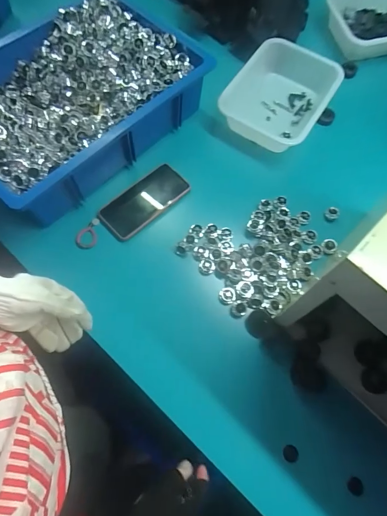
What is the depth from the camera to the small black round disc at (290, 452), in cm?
47.2
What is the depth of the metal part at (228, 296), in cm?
54.4
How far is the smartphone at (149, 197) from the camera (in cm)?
60.4
